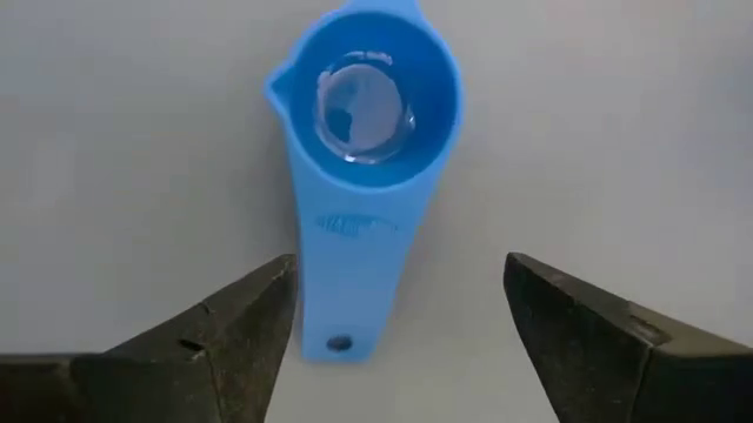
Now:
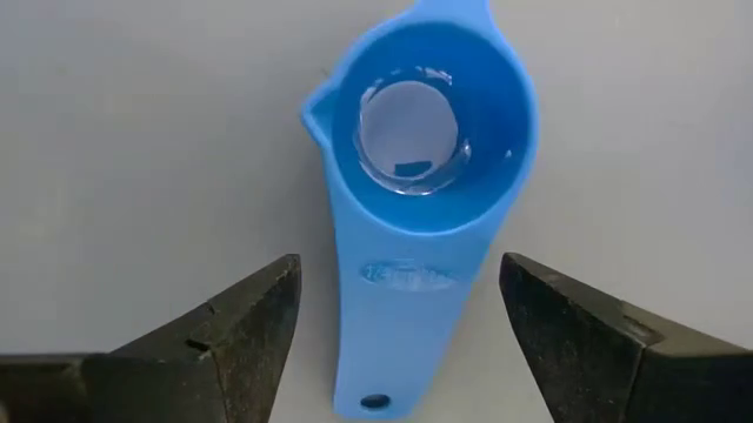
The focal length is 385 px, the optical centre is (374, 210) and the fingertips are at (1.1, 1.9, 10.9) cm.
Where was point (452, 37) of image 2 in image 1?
[386, 23]
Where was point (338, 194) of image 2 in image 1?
[295, 156]
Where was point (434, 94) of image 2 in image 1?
[381, 76]
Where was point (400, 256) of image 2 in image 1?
[351, 209]
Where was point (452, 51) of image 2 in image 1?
[389, 36]
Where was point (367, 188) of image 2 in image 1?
[323, 154]
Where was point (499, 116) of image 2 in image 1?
[432, 90]
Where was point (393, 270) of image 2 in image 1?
[345, 220]
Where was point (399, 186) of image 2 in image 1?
[355, 152]
